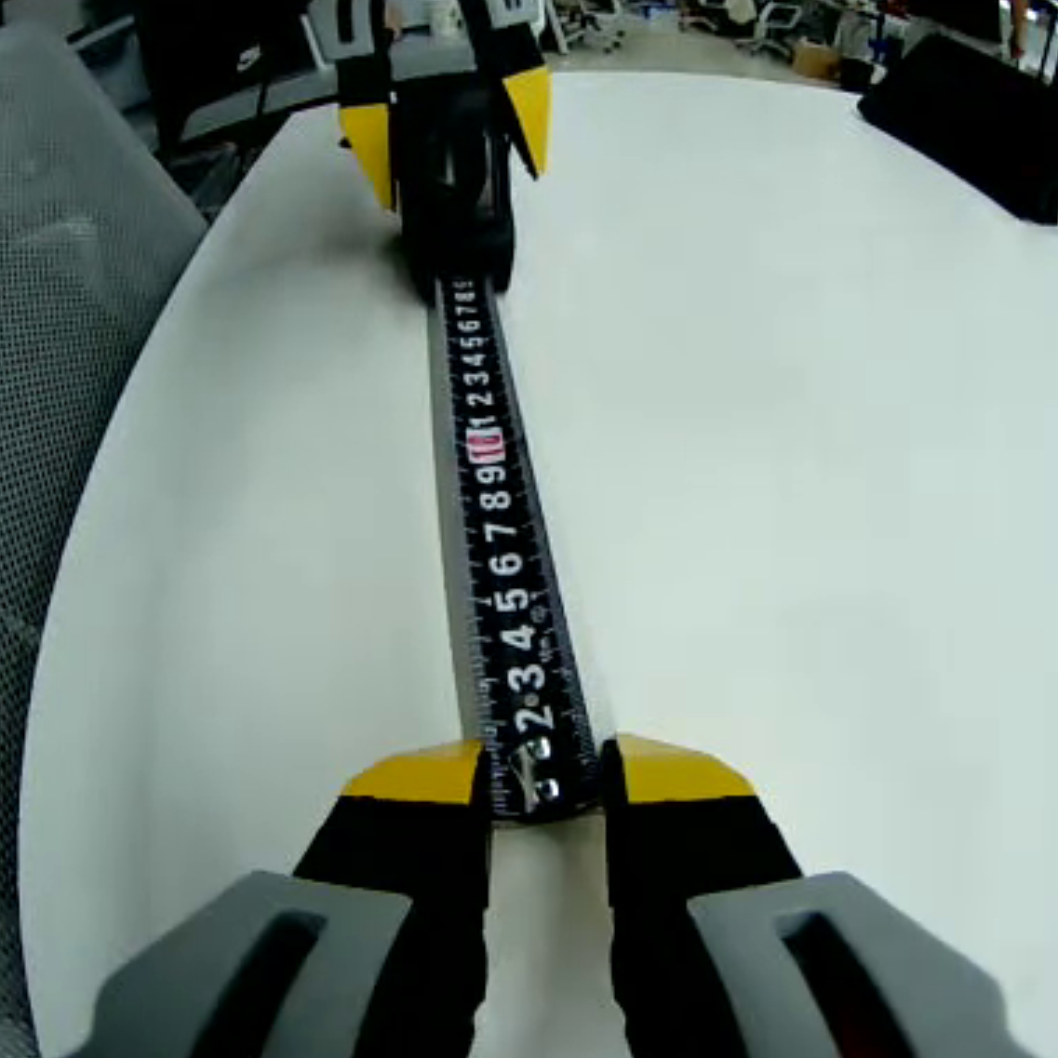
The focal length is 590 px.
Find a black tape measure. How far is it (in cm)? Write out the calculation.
Location: (503, 576)
Endpoints: (451, 559), (546, 538)
Apparent size = sqrt((546 - 451)^2 + (559 - 538)^2) = 97 px
Real size ≈ 2.5 cm
Depth = focal length * real size / apparent size = 590 * 2.5 / 97 = 15.2 cm
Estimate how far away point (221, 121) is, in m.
0.824
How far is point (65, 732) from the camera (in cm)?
12.1
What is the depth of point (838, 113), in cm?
46.1
